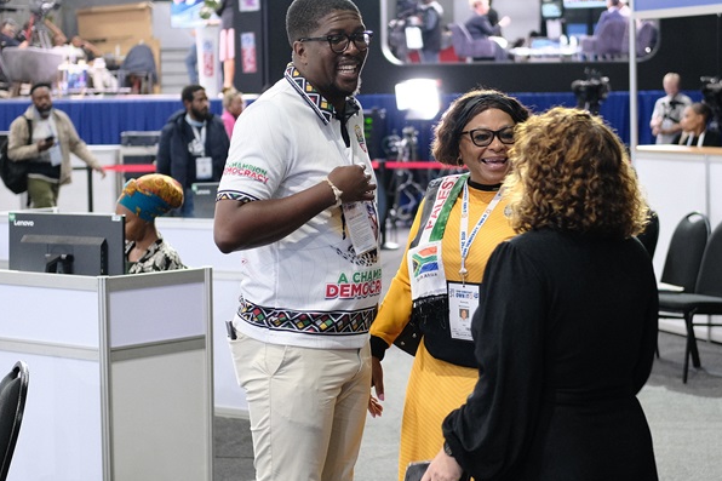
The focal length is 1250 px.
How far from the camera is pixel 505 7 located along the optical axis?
2317 centimetres

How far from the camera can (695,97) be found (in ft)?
43.6

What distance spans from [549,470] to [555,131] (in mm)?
548

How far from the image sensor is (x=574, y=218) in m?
1.97

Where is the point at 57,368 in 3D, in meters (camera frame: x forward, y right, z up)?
(4.06, -0.96, -0.41)

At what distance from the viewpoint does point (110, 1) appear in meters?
24.5

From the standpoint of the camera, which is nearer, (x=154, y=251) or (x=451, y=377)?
(x=451, y=377)

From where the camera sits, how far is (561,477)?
6.51 ft

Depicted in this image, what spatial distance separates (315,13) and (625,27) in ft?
41.8

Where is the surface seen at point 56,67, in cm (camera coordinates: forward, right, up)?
(1796, -428, 244)

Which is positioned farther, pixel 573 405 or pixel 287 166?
pixel 287 166

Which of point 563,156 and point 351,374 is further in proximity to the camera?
point 351,374

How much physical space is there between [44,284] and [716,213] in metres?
4.50

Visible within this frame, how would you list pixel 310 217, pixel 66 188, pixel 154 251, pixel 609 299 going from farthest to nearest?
pixel 66 188 → pixel 154 251 → pixel 310 217 → pixel 609 299

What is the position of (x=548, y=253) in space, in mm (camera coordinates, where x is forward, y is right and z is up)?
(1973, 297, -21)

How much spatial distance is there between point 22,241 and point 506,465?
266cm

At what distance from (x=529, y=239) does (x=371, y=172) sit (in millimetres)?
846

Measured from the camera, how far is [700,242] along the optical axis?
6.86m

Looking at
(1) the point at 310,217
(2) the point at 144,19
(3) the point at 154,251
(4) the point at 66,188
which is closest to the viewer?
(1) the point at 310,217

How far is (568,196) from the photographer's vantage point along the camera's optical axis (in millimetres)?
1970

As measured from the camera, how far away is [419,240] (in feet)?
8.73

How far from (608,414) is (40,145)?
847 centimetres

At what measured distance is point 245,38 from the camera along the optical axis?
626 inches
